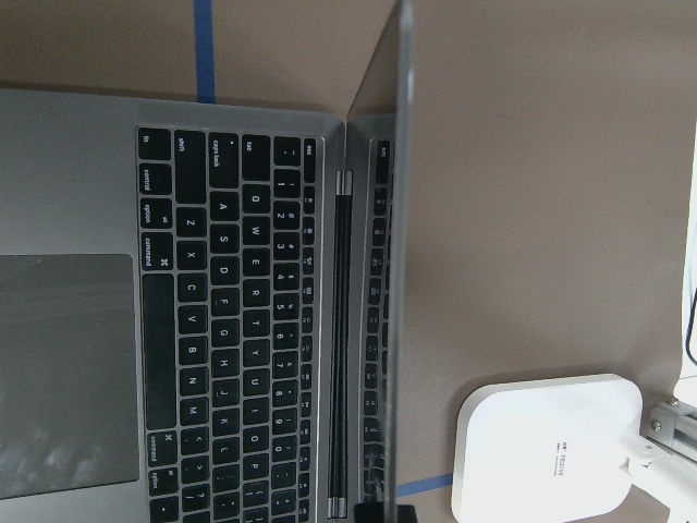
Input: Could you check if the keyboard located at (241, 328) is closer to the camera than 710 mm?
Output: Yes.
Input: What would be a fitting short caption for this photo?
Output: Partly open laptop seen from above
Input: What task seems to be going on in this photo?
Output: Opening or closing a laptop
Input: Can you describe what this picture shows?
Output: A grey laptop with black keys sits open on a brown surface marked with blue tape, with a white rounded-square base nearby.
